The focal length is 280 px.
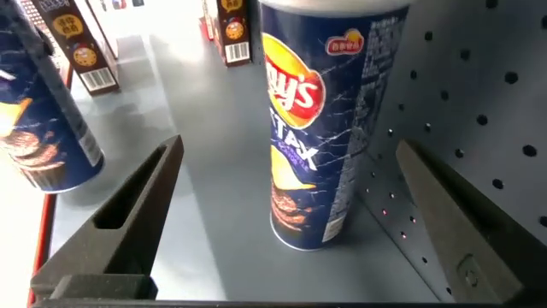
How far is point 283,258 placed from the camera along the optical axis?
0.821 ft

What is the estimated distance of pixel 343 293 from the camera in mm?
230

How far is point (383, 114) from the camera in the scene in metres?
0.209

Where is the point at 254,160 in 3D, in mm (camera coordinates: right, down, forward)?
(-21, 8, 326)

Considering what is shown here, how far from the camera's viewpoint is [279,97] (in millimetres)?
144

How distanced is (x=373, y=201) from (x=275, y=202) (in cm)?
9.9

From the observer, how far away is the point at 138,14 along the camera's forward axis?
633 millimetres

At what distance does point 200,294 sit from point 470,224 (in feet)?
0.710

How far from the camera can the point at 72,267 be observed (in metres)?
0.066

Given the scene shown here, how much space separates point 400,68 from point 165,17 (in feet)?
1.925

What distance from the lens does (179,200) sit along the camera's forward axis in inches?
11.52

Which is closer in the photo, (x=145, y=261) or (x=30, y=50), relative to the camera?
(x=145, y=261)

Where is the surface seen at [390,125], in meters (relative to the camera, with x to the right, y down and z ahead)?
(0.087, -0.021, 0.206)

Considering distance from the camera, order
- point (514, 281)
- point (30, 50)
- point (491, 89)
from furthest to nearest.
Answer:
point (30, 50), point (491, 89), point (514, 281)

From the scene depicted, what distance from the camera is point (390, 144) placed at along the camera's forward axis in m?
0.213

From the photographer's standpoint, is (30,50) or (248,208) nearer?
(30,50)

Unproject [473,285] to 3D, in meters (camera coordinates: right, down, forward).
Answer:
(0.056, 0.037, 0.077)

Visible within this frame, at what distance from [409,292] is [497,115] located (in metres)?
0.160

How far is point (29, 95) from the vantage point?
0.208m

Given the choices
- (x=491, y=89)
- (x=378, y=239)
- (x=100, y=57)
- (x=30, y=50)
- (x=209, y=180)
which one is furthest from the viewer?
(x=100, y=57)

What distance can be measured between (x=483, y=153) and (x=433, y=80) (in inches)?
1.88

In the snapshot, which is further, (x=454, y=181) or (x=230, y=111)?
(x=230, y=111)

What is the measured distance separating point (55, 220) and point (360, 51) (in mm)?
322
